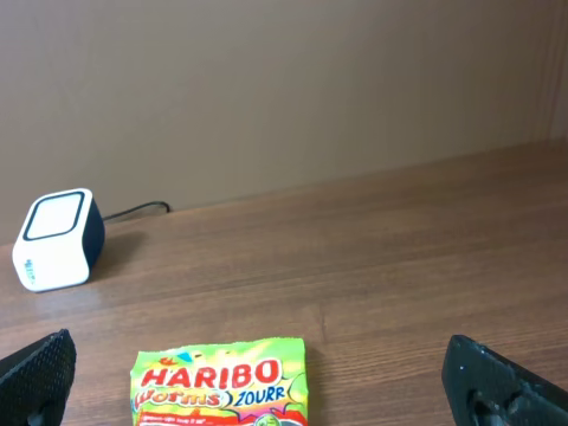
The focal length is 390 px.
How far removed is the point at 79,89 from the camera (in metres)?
0.53

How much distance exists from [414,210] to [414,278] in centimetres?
15.1

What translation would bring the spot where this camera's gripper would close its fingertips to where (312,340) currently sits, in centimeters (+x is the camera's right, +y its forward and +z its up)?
(3.1, 24.7, -7.8)

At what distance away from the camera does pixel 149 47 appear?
0.52 metres

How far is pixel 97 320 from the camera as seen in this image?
0.41 metres

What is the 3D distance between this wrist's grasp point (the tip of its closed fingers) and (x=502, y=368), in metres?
0.05

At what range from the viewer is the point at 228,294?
0.42 meters

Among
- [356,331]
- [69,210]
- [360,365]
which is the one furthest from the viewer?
[69,210]

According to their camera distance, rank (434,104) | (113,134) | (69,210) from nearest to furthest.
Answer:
(69,210) → (113,134) → (434,104)

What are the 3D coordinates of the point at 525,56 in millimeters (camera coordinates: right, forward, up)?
(367, 604, 239)

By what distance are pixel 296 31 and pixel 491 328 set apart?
43.8 cm

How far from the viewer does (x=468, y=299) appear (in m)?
0.36

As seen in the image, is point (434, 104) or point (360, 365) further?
point (434, 104)

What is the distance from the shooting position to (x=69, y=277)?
1.525ft

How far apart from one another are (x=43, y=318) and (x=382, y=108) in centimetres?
54.7

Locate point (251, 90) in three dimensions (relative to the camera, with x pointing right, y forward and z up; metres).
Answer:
(-0.049, 0.566, 0.181)

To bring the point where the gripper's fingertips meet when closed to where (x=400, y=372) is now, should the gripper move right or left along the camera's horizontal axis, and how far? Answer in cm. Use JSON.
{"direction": "right", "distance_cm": 9.5}

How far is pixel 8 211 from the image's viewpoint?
592mm

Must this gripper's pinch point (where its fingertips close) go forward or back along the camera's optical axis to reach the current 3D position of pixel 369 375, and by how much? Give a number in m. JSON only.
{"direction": "forward", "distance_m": 0.206}

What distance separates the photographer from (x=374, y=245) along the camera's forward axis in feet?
1.51

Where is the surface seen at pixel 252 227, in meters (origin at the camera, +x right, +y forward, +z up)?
(-0.045, 0.543, -0.021)

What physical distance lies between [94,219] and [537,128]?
0.71 m

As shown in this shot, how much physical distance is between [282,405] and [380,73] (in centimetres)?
49.0

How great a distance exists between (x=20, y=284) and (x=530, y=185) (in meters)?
0.70

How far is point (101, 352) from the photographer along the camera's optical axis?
0.36 metres

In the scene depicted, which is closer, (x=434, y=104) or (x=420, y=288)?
(x=420, y=288)

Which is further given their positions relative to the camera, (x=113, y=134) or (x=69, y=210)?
(x=113, y=134)
